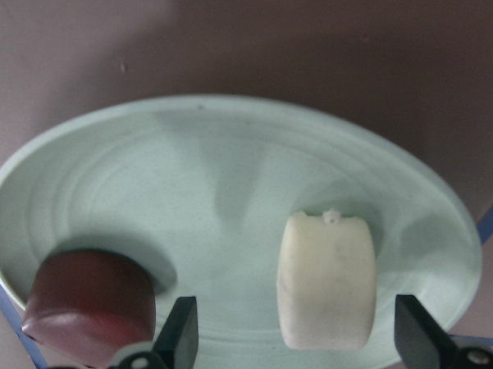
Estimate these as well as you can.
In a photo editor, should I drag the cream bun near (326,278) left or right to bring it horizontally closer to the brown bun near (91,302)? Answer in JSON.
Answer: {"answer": "left"}
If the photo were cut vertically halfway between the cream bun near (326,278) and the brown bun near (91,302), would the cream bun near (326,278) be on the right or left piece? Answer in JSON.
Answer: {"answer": "right"}
